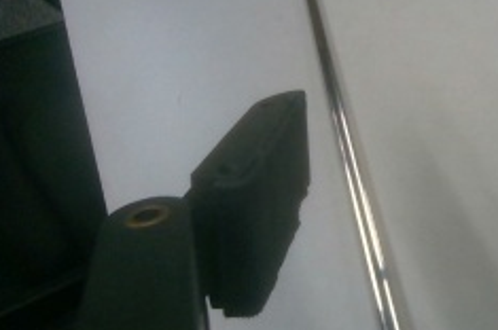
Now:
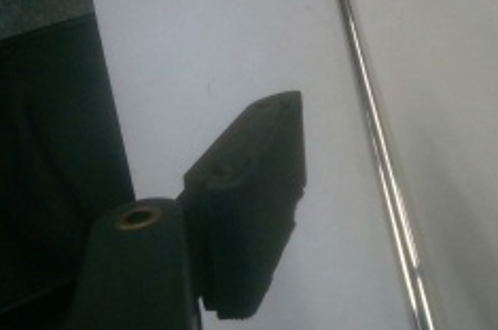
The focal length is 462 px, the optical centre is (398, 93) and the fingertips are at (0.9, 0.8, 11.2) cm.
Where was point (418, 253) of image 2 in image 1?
[384, 257]
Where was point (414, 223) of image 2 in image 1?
[380, 227]
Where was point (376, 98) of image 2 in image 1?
[345, 106]
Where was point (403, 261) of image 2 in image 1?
[371, 266]
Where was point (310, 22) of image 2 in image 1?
[281, 31]
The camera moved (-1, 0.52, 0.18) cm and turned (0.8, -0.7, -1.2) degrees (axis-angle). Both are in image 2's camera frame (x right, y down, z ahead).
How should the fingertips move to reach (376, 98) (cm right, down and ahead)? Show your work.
Match in image 1: (345, 106)
Lens distortion: small
With the camera's turn undone = (345, 106) rotated by (-0.8, 0.7, 1.2) degrees = (350, 111)
Parallax in x = 350 - 376 = -26 px
Pixels from centre = 350 - 398 = -48 px
Depth = (focal length × move right - pixels from centre × move ahead) / parallax = (462 × (-1) - (-48) × 0.18) / (-26) = (-462 - (-8.64)) / (-26) = -453.36 / (-26) = 17.4 cm
Right of the camera = (x - centre x) × depth / focal length = (376 - 398) × 17.4 / 462 = -0.8 cm
Down from the camera = (y - centre y) × depth / focal length = (98 - 93) × 17.4 / 462 = 0.2 cm
From the fingertips = (right, down, depth) - fingertips = (-0.8, 0.2, 17.4) - (0.9, 0.8, 11.2) = (-1.7, -0.6, 6.2) cm
Between the fingers? no
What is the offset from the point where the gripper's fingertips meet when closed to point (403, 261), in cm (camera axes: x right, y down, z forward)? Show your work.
Match in image 1: (371, 266)
Lens distortion: small
With the camera's turn undone = (371, 266) rotated by (-0.8, 0.7, 1.2) degrees = (373, 273)
Parallax in x = 373 - 403 = -30 px
Pixels from centre = 373 - 398 = -25 px
Depth = (focal length × move right - pixels from centre × move ahead) / parallax = (462 × (-1) - (-25) × 0.18) / (-30) = (-462 - (-4.5)) / (-30) = -457.5 / (-30) = 15.2 cm
Right of the camera = (x - centre x) × depth / focal length = (403 - 398) × 15.2 / 462 = 0.2 cm
Down from the camera = (y - centre y) × depth / focal length = (261 - 93) × 15.2 / 462 = 5.5 cm
From the fingertips = (right, down, depth) - fingertips = (0.2, 5.5, 15.2) - (0.9, 0.8, 11.2) = (-0.7, 4.7, 4.0) cm
Between the fingers? no
